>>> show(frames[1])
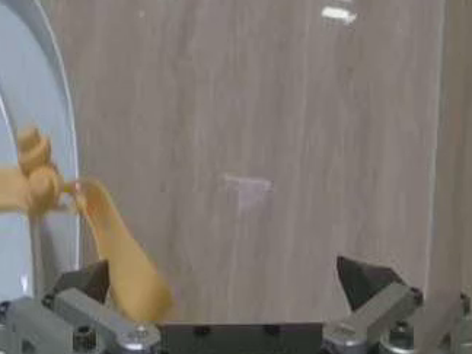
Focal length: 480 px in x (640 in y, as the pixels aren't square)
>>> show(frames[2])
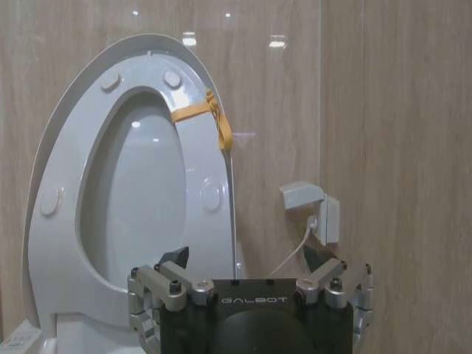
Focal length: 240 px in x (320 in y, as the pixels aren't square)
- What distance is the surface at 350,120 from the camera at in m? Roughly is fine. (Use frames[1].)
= 0.62
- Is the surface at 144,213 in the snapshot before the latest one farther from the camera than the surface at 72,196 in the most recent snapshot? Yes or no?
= Yes
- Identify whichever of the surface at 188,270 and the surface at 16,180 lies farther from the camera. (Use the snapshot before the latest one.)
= surface at 188,270
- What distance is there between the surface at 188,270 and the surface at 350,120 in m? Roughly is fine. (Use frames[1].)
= 0.25
